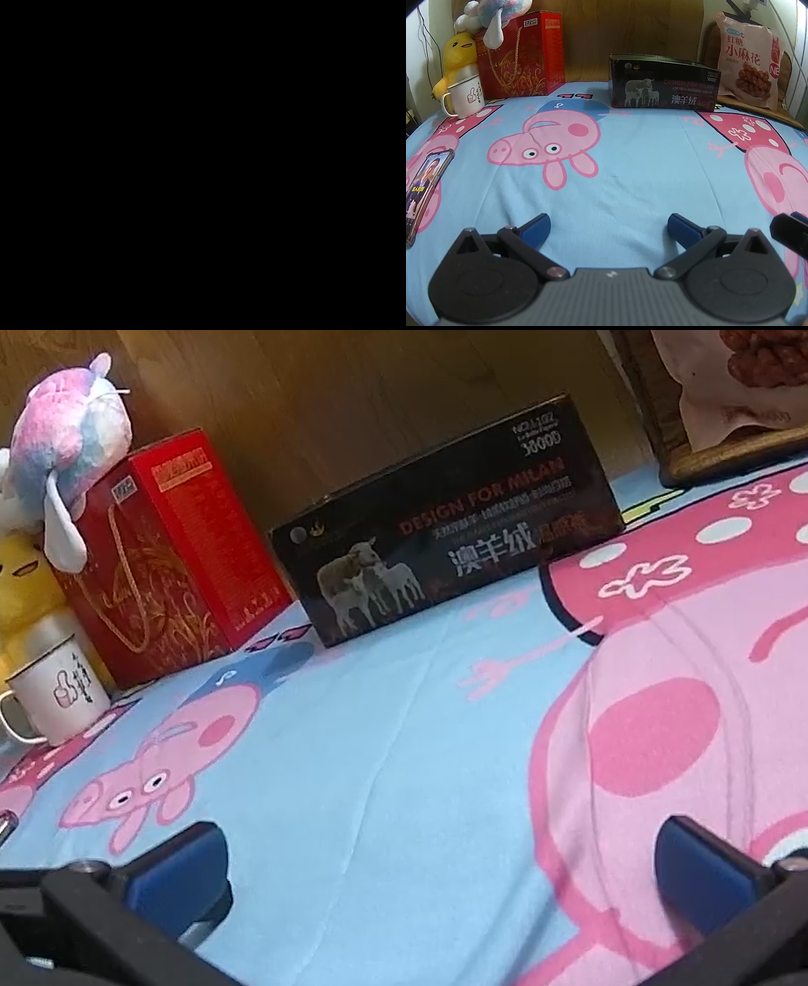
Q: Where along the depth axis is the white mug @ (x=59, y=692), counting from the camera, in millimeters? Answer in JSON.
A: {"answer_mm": 572}
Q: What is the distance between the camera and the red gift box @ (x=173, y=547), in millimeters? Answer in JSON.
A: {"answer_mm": 534}
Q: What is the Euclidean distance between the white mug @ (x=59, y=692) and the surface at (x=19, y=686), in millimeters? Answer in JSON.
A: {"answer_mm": 44}
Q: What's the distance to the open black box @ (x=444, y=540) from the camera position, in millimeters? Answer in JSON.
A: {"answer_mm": 375}
